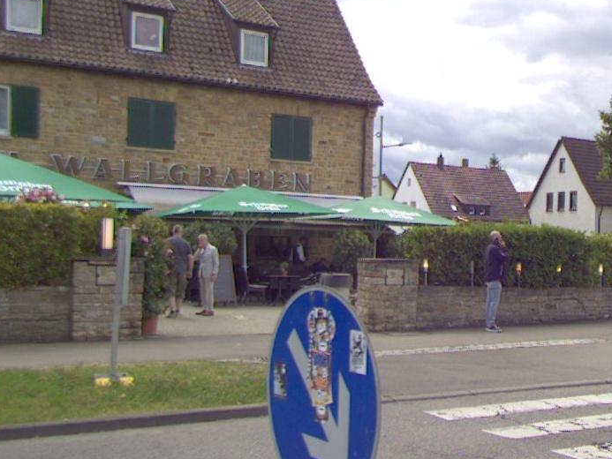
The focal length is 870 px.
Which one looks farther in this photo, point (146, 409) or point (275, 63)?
point (275, 63)

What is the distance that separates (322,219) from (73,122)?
7.70 metres

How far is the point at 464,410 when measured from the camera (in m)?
8.21

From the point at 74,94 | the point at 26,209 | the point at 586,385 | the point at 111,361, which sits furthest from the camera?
the point at 74,94

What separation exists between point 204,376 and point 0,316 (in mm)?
5042

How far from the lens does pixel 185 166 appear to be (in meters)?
28.7

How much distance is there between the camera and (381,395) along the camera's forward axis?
30.0 feet

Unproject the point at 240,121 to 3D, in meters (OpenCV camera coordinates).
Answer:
(-1.99, -3.36, 29.31)

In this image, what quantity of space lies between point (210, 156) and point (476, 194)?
49.5 metres

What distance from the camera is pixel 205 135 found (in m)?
28.9

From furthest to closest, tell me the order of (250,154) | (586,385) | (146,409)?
(250,154) → (586,385) → (146,409)

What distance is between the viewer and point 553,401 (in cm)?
856

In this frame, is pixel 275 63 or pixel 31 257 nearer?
pixel 31 257

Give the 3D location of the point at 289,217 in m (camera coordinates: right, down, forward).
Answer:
(-0.41, -0.32, 26.64)

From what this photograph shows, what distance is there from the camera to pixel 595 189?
53677mm

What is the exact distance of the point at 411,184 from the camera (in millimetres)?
76007

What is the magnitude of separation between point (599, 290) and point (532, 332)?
4.86 meters

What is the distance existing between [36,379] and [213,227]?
1223cm

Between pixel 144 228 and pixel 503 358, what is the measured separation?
6449mm

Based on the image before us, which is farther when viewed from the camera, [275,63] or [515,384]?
[275,63]

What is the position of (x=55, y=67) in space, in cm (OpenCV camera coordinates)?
(-705, -449, 2735)

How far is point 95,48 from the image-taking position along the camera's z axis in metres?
27.9

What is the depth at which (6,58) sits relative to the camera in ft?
88.3
